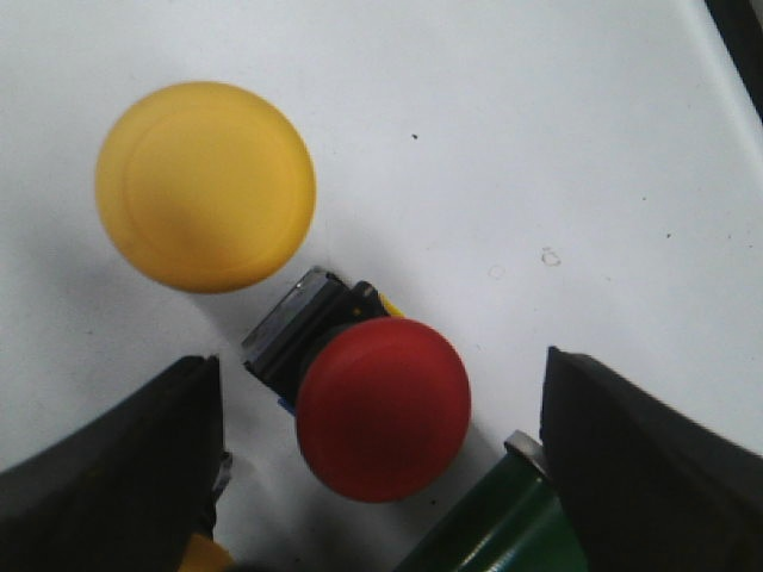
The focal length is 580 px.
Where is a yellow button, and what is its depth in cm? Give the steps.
Position in the image: (205, 179)
Endpoints: (97, 187), (314, 187)
Size in pixels = 314 - 97 = 217 px
Real size: about 3.7 cm
Distance = focal length * real size / size in pixels = 580 * 3.7 / 217 = 9.9 cm
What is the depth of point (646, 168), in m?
0.232
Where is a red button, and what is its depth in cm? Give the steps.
Position in the image: (383, 402)
Endpoints: (383, 318), (383, 501)
Size in pixels = 501 - 318 = 183 px
Real size: about 3.7 cm
Distance = focal length * real size / size in pixels = 580 * 3.7 / 183 = 11.7 cm
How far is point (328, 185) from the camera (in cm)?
18.9
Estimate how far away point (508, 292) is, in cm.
21.6
